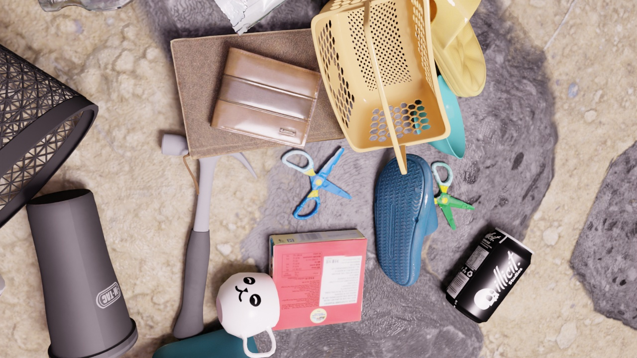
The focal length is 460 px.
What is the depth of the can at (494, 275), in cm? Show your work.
Edge pixels: (515, 239), (461, 312)
Real span parallel to the image plane ≈ 15.1 cm
Span in the image = √((515 − 461)² + (312 − 239)²) = 91 px
Depth = focal length × real span ÷ span in the image = 460 × 15.1 ÷ 91 = 76.3 cm
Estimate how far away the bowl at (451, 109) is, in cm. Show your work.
Edge pixels: (442, 76), (432, 146)
Real span parallel to the image plane ≈ 10.2 cm
Span in the image = √((442 − 432)² + (146 − 76)²) = 71 px
Depth = focal length × real span ÷ span in the image = 460 × 10.2 ÷ 71 = 66.1 cm
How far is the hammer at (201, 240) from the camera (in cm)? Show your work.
Edge pixels: (179, 135), (191, 336)
Real span parallel to the image plane ≈ 28.3 cm
Span in the image = √((191 − 179)² + (336 − 135)²) = 201 px
Depth = focal length × real span ÷ span in the image = 460 × 28.3 ÷ 201 = 64.8 cm
